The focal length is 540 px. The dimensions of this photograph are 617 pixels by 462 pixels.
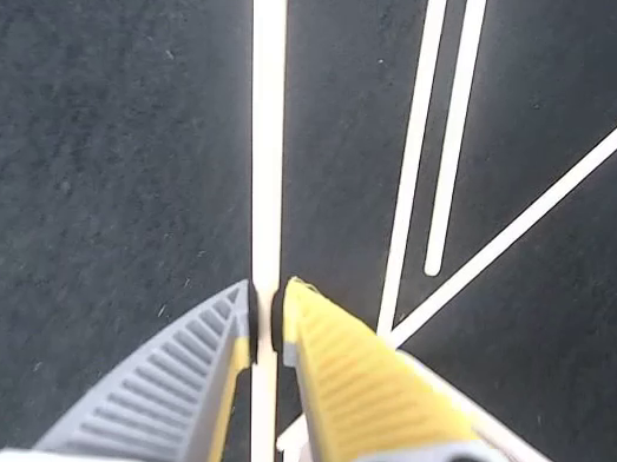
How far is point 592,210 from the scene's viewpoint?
22.3cm

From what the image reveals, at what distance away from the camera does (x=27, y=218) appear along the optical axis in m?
0.190

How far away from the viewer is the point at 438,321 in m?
0.228

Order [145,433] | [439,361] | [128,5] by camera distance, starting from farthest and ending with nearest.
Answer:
[439,361] → [128,5] → [145,433]

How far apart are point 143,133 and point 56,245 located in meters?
0.053

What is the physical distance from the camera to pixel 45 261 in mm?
195

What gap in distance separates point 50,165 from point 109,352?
75mm

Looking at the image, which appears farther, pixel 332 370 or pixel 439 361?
pixel 439 361

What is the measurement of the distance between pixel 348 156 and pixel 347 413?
0.124m

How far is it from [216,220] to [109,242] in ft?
0.132

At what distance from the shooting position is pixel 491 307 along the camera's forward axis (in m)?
0.230

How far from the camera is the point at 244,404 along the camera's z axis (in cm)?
22.2

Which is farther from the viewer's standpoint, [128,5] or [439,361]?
[439,361]

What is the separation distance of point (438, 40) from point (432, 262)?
0.085 m

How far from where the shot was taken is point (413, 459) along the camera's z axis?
7.8 cm

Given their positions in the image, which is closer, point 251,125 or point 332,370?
point 332,370

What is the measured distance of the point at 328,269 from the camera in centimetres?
21.3

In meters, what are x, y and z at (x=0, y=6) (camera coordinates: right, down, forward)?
(-0.100, -0.073, 0.170)

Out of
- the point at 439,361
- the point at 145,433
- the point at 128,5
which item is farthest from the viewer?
the point at 439,361

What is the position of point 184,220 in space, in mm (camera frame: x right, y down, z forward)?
(-46, -4, 198)

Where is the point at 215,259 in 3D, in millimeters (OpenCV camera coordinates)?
(-36, 11, 204)

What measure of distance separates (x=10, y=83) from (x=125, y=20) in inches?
1.75

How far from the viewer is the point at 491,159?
20.9cm
